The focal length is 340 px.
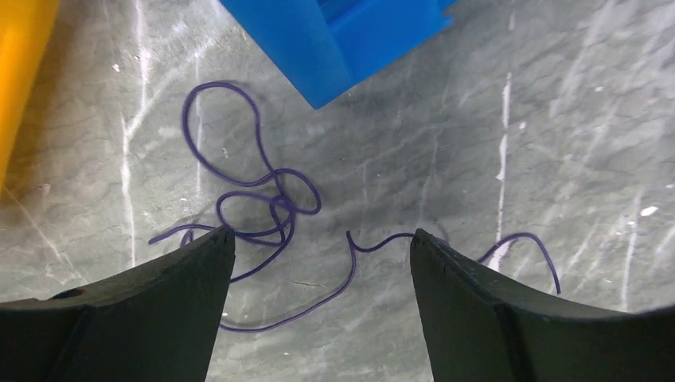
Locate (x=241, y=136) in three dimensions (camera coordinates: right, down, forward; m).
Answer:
(-0.040, -0.024, 0.145)

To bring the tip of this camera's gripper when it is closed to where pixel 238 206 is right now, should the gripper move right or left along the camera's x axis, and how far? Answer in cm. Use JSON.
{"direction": "left", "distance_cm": 3.9}

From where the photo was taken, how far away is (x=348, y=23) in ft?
0.265

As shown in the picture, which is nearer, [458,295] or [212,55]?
[458,295]

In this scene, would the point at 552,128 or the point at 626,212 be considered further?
the point at 626,212

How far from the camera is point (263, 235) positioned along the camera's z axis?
165 mm

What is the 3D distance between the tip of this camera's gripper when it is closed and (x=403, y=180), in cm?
4.5

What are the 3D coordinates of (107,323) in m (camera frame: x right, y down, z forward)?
(-0.044, 0.025, 0.065)

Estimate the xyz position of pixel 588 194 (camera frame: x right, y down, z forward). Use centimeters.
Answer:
(13.0, 0.1, 17.5)

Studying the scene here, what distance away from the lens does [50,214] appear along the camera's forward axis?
0.149 m

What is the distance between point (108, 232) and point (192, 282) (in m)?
0.080

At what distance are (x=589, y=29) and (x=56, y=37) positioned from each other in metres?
0.208

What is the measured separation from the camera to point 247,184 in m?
0.154

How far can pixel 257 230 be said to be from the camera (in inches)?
6.44

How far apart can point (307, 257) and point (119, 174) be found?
92mm

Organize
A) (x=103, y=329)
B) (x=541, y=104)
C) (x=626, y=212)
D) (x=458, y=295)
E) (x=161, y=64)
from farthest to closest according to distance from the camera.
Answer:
(x=626, y=212) → (x=541, y=104) → (x=161, y=64) → (x=458, y=295) → (x=103, y=329)

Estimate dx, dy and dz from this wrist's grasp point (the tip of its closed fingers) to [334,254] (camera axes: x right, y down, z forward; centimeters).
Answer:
(0.5, 1.3, 2.4)

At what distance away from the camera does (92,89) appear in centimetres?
13.1

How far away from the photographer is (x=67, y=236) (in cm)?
15.5

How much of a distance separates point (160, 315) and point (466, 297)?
7.6 centimetres

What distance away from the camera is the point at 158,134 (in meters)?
0.141

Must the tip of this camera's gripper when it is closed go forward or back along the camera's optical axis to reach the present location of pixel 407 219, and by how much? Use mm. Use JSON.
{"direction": "forward", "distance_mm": 21}

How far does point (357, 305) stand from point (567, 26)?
16.3 cm

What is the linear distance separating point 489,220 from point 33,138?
20.7 cm

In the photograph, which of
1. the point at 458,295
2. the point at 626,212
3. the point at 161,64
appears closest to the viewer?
the point at 458,295

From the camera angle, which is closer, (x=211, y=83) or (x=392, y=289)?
(x=211, y=83)

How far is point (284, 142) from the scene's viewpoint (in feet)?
0.484
